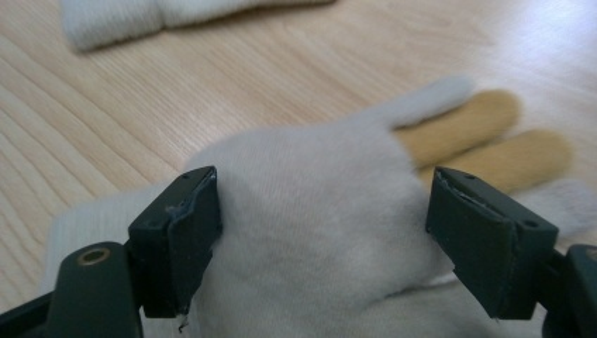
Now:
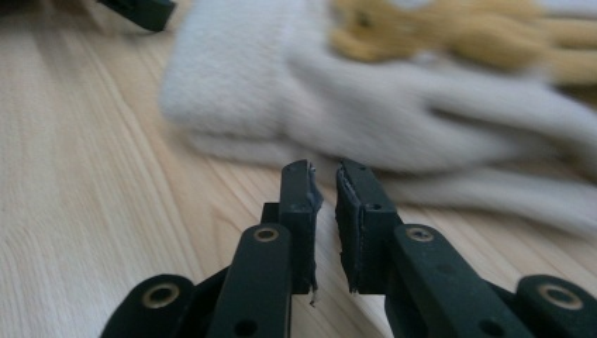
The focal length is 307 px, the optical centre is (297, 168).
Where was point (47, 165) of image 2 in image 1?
out of view
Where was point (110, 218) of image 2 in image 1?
out of view
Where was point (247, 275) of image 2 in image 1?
on the gripper
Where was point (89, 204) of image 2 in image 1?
out of view
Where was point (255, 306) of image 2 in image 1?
on the gripper
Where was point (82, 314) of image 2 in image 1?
out of view
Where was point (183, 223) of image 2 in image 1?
out of view
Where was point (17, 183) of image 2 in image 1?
out of view
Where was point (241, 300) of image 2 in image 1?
on the gripper
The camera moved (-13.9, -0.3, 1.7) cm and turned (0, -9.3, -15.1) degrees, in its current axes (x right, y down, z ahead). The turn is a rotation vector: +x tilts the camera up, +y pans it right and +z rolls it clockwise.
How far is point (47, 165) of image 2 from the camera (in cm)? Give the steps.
Match in image 1: out of view, so can't triangulate
Depth by eye ≈ 14.3 cm
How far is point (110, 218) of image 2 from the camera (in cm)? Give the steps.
Match in image 1: out of view, so can't triangulate
Depth by eye ≈ 12.8 cm
